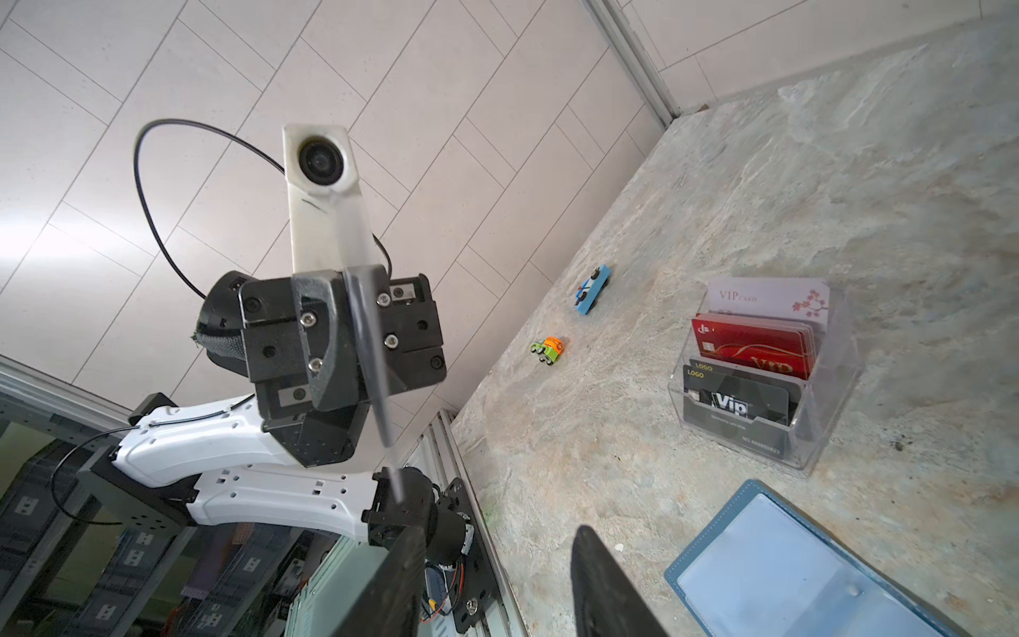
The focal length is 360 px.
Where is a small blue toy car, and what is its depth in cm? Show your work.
Location: (589, 290)
Endpoints: (578, 311), (603, 264)
Span in pixels = √((603 − 578)² + (311 − 264)²) = 53 px
True span ≈ 8.1 cm
Distance from the camera = focal length × true span / span in pixels = 360 × 8.1 / 53 = 55.0 cm
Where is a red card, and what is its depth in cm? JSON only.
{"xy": [766, 343], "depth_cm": 28.2}
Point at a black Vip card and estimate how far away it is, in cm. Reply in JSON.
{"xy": [751, 399], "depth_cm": 28.5}
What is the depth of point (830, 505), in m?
0.248
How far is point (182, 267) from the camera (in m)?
0.594
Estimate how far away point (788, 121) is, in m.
0.461
